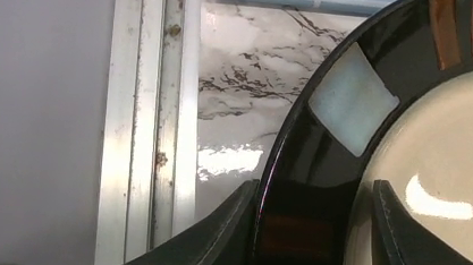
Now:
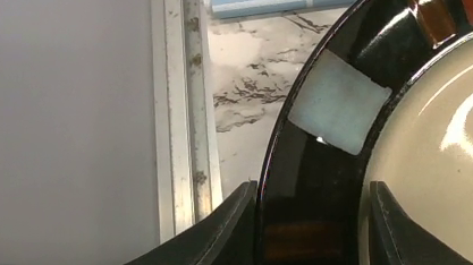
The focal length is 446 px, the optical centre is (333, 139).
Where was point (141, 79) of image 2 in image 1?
[109, 41]
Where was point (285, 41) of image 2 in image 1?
[283, 36]
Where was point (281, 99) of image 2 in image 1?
[273, 95]
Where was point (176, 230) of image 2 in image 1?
[129, 213]
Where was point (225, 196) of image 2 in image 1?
[198, 187]
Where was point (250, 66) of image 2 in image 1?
[242, 54]
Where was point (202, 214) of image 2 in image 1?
[159, 198]
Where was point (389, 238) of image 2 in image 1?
on the gripper
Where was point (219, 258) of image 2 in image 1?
on the gripper
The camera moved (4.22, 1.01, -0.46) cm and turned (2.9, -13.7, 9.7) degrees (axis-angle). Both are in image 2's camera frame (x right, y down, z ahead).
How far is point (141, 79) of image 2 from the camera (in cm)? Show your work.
Same point in image 1: (109, 41)
Lens distortion: small
Corrected for the turn = (109, 41) rotated by (-2.9, 13.7, -9.7) degrees = (221, 99)
Shift in x = 221 - 141 = 80 px
Pixels from centre = 221 - 333 = -112 px
Depth = (focal length · move right - pixels from centre · move ahead) / shift = (446 · 4.22 - (-112) · (-0.46)) / 80 = (1882.12 - 51.52) / 80 = 1830.6 / 80 = 22.9 cm
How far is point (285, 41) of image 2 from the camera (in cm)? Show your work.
Same point in image 1: (283, 36)
Lens distortion: small
Corrected for the turn = (283, 36) rotated by (-2.9, 13.7, -9.7) degrees = (375, 60)
Shift in x = 375 - 285 = 90 px
Pixels from centre = 375 - 333 = 42 px
Depth = (focal length · move right - pixels from centre · move ahead) / shift = (446 · 4.22 - 42 · (-0.46)) / 90 = (1882.12 - (-19.32)) / 90 = 1901.44 / 90 = 21.1 cm
